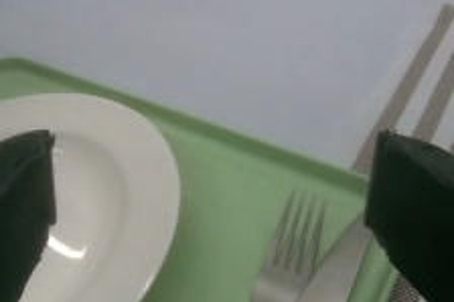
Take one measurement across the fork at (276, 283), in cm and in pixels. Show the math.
Real span ~ 2.1 cm
Opposite edges: (257, 276), (301, 293)
Apparent span = sqrt((301 - 257)**2 + (293 - 276)**2) = 47 px
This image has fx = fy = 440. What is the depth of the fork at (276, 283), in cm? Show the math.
Distance = focal length * real span / apparent span = 440 * 2.1 / 47 = 19.7 cm
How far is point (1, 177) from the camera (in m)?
0.075
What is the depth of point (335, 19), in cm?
40.9
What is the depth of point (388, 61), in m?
0.346
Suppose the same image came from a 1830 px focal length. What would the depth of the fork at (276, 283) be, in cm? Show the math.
Distance = focal length * real span / apparent span = 1830 * 2.1 / 47 = 81.8 cm
